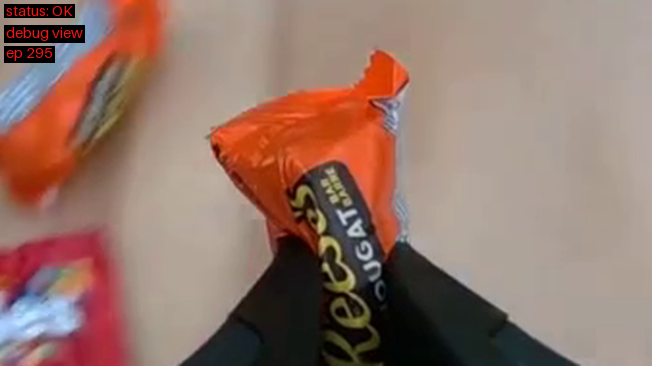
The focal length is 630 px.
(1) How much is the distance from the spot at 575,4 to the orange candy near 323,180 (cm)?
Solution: 16.9 cm
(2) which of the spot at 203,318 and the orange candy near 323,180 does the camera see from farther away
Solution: the spot at 203,318
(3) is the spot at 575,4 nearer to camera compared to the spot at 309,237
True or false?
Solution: false
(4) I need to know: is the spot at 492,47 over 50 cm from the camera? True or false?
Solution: false
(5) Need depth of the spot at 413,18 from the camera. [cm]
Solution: 21.6 cm
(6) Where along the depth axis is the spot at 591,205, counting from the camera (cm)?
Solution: 20.0 cm
